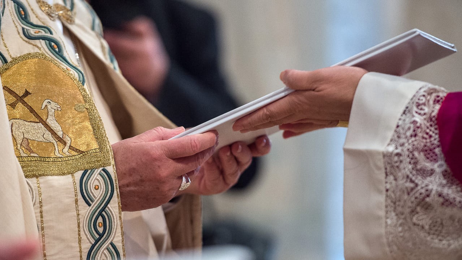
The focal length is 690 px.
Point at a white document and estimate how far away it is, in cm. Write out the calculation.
Location: (369, 59)
Opposite edges: (172, 137), (447, 42)
Size in pixels = √((447 − 172)² + (137 − 42)²) = 291 px
Actual size ≈ 32.2 cm
Distance = focal length × actual size / size in pixels = 690 × 32.2 / 291 = 76.4 cm
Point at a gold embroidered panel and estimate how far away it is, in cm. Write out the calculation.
Location: (51, 118)
Opposite edges: (16, 57), (81, 169)
Size in pixels = √((81 − 16)² + (169 − 57)²) = 129 px
Actual size ≈ 13.0 cm
Distance = focal length × actual size / size in pixels = 690 × 13.0 / 129 = 69.5 cm
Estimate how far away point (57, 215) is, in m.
0.672
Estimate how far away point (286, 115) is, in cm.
78.2
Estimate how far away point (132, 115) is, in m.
0.883
